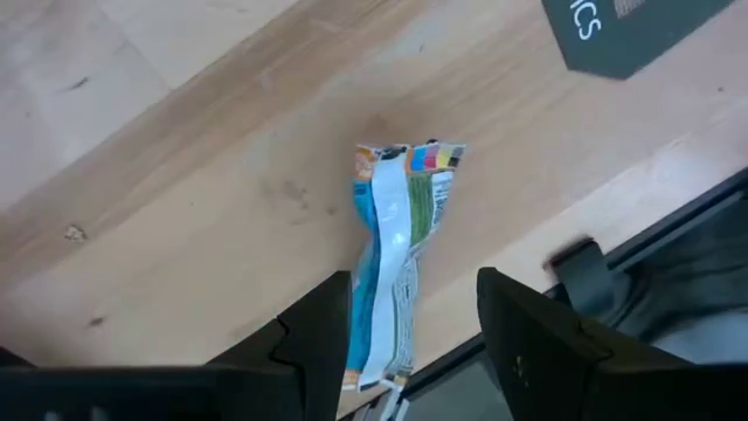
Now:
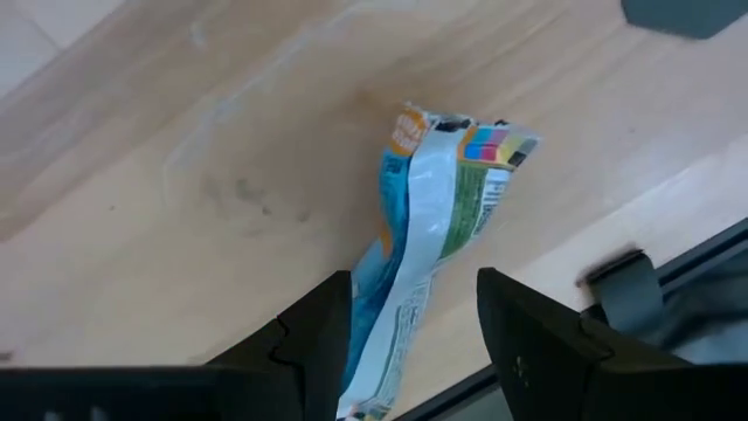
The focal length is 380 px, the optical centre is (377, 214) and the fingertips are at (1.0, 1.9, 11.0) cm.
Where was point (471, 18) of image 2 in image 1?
[456, 64]
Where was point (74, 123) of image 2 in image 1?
[171, 142]
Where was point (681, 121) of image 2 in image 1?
[614, 138]
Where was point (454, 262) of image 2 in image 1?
[428, 247]
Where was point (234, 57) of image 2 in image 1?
[290, 94]
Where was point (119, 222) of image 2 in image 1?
[196, 215]
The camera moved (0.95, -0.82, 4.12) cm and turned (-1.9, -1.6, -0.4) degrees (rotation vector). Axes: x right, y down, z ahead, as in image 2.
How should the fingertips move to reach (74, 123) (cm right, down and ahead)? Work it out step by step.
Match in image 1: (171, 142)
Lens distortion: small
With the camera's turn undone = (171, 142) rotated by (1.9, 1.6, 0.4) degrees = (184, 129)
Shift in x = 184 − 74 = 110 px
Pixels from centre = 184 − 377 = -193 px
Depth = (focal length × move right − pixels from centre × move ahead) / shift = (380 × 0.95 − (-193) × 4.12) / 110 = (361 − (-795.16)) / 110 = 1156.16 / 110 = 10.5 cm
Right of the camera ≈ -8.5 cm
Down from the camera ≈ -2.6 cm
From the fingertips = (right, down, depth) − fingertips = (-8.5, -2.6, 10.5) − (1.0, 1.9, 11.0) = (-9.5, -4.5, -0.5) cm
Between the fingers? no
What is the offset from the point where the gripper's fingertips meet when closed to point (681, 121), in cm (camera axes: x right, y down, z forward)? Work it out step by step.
Match in image 1: (614, 138)
Lens distortion: small
With the camera's turn undone = (614, 138) rotated by (1.9, 1.6, 0.4) degrees = (631, 125)
Shift in x = 631 − 681 = -50 px
Pixels from centre = 631 − 377 = 254 px
Depth = (focal length × move right − pixels from centre × move ahead) / shift = (380 × 0.95 − 254 × 4.12) / (-50) = (361 − 1046.48) / (-50) = -685.48 / (-50) = 13.7 cm
Right of the camera ≈ 11.1 cm
Down from the camera ≈ -3.5 cm
From the fingertips = (right, down, depth) − fingertips = (11.1, -3.5, 13.7) − (1.0, 1.9, 11.0) = (10.1, -5.4, 2.7) cm
Between the fingers? no
